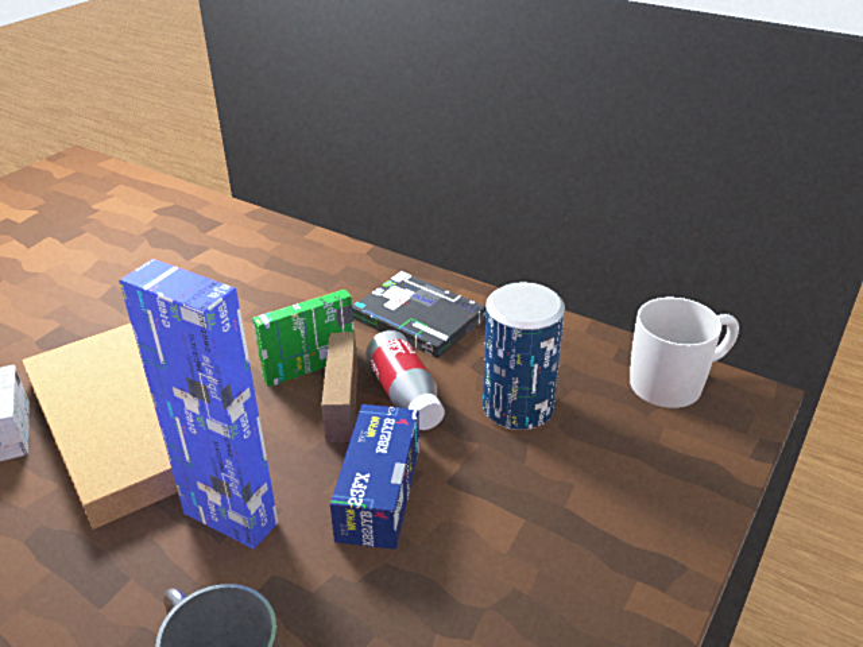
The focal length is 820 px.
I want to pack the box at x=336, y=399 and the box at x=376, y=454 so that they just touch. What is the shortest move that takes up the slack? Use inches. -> 0.4 inches
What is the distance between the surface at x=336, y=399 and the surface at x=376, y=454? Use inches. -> 3.0 inches
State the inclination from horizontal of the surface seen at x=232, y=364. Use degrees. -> 90°
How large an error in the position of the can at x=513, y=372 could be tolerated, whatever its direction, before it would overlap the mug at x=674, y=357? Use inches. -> 3.1 inches
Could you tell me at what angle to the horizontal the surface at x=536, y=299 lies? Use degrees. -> 0°
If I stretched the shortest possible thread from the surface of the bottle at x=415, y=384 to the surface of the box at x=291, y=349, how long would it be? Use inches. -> 1.0 inches
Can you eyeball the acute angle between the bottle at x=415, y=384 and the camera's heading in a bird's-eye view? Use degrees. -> 23°
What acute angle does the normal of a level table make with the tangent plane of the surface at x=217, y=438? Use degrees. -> 0°
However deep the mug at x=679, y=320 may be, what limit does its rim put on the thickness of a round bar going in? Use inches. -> 2.8 inches
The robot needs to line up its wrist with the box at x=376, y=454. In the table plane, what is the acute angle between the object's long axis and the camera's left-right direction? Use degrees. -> 82°
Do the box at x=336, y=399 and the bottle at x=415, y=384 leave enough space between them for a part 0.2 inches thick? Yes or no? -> Yes
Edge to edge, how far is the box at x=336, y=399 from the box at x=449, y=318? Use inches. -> 2.3 inches
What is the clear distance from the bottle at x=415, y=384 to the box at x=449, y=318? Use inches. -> 0.8 inches
